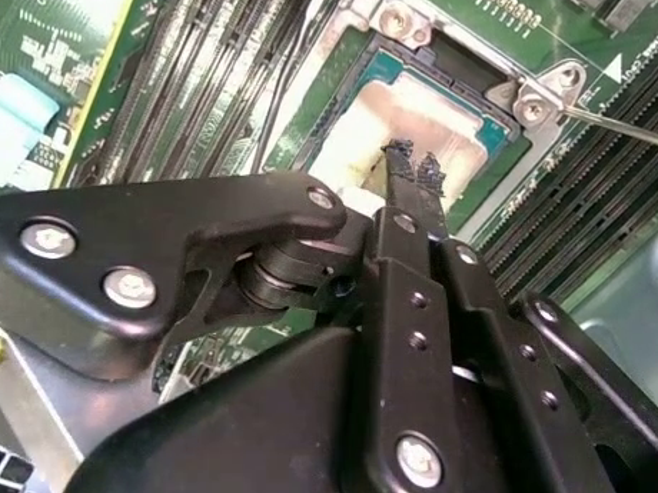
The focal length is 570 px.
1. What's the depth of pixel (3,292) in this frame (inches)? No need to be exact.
Maybe 3 in.
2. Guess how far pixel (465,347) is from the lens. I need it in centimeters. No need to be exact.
Its depth is about 10 cm.
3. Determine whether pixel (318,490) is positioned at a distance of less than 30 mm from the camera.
Nope.
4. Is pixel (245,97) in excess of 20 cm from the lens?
Nope.
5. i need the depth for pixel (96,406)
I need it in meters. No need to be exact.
About 0.07 m from the camera.
